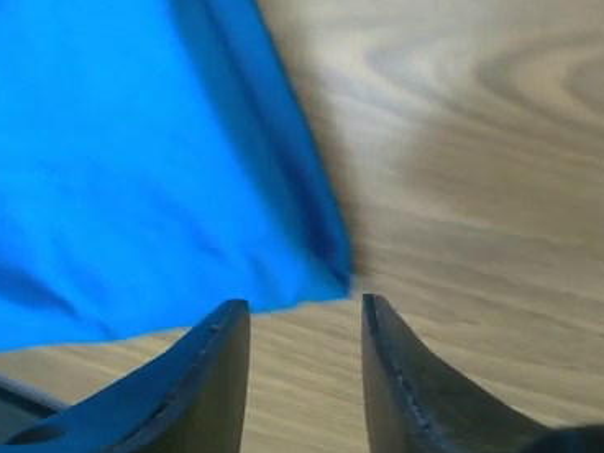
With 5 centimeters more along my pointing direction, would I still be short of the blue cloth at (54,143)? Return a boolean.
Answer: true
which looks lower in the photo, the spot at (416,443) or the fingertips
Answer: the spot at (416,443)
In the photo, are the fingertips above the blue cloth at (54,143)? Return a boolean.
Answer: false
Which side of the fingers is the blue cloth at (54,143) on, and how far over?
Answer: 9.2 centimeters to the left
